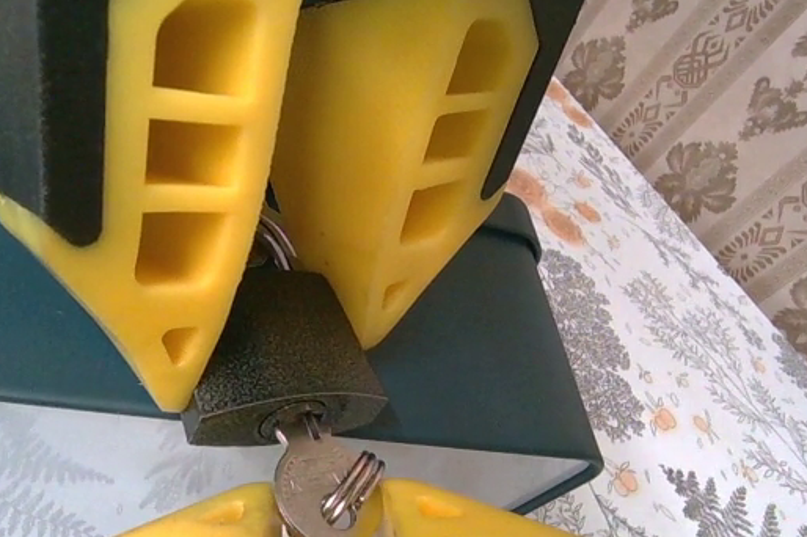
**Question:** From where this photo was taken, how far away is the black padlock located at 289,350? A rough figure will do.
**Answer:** 9 cm

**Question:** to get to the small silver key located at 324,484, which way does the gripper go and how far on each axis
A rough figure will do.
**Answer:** 0 cm left; 1 cm up; 0 cm back

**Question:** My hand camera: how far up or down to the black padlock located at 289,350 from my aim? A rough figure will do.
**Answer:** 2 cm up

